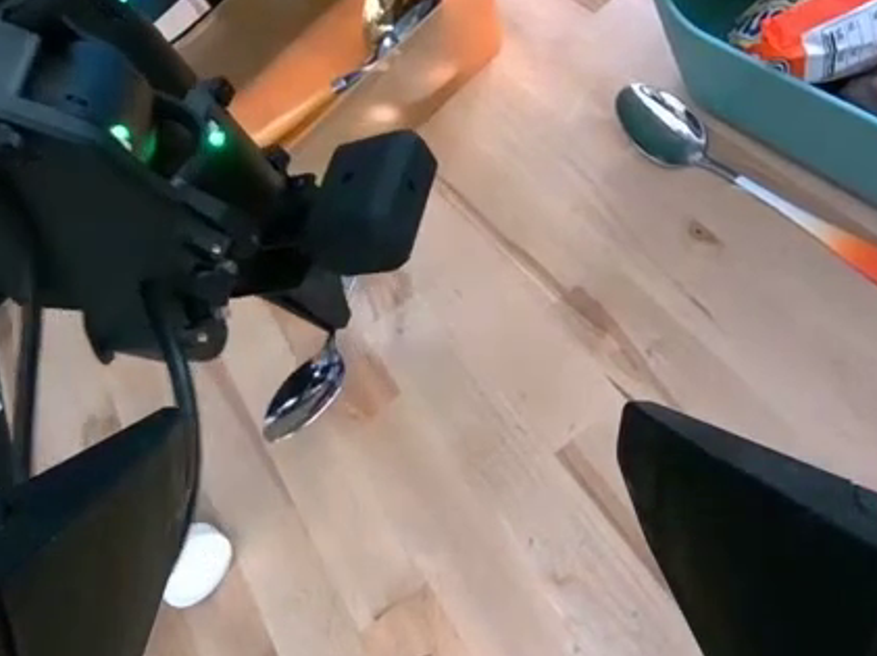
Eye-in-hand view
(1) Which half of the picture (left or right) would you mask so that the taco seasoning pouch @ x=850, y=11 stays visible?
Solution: left
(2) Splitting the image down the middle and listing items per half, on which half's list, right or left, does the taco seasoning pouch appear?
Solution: right
